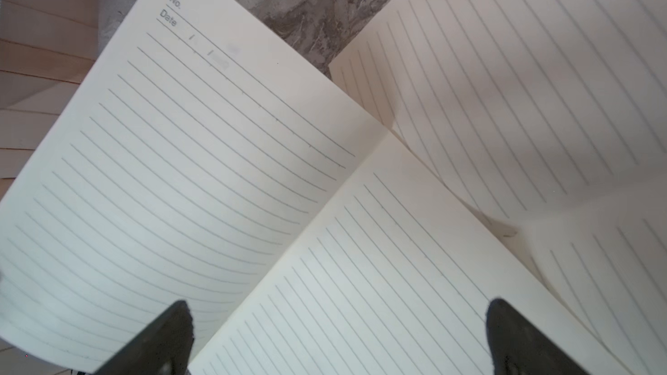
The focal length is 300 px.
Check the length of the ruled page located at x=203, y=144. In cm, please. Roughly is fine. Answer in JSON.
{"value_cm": 22}
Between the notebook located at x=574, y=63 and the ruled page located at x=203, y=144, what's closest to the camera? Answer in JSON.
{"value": "notebook"}
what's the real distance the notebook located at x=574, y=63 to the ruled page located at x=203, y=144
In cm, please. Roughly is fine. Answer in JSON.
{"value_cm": 18}
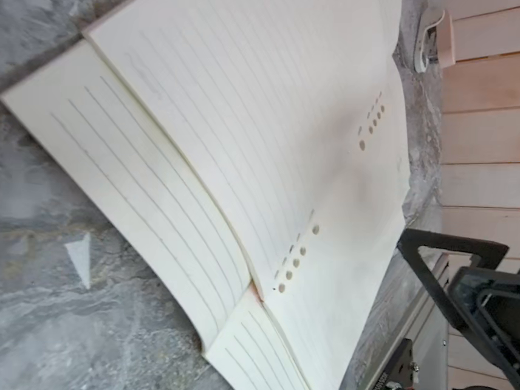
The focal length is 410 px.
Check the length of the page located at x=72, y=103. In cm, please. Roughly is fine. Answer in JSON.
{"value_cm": 12}
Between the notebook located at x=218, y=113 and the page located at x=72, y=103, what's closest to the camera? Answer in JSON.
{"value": "page"}
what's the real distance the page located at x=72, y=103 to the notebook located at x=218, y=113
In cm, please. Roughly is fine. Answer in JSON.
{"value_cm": 7}
